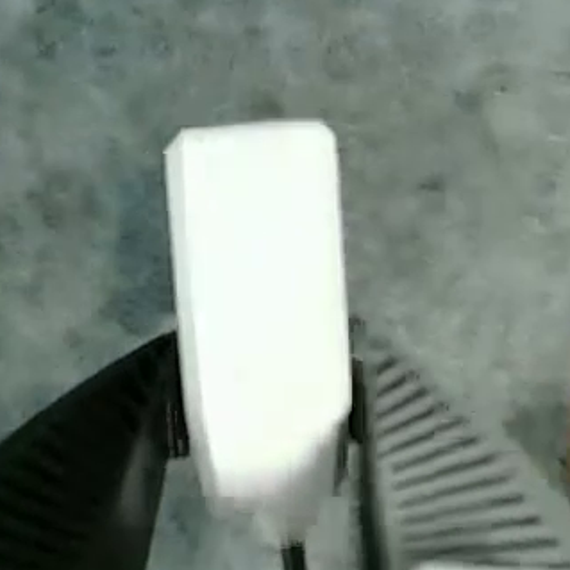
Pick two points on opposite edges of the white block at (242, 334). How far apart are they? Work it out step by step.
Real size ≈ 2.3 cm
Endpoints: (180, 339), (348, 328)
Size in pixels = √((348 - 180)² + (339 - 328)²) = 168 px
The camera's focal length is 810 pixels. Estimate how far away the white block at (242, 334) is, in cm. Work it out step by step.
Distance from the camera = focal length · real size / size in pixels = 810 · 2.3 / 168 = 11.1 cm
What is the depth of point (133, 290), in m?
0.14
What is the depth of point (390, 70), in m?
0.13
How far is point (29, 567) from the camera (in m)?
0.08
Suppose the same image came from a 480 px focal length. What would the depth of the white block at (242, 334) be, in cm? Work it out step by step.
Distance from the camera = focal length · real size / size in pixels = 480 · 2.3 / 168 = 6.6 cm
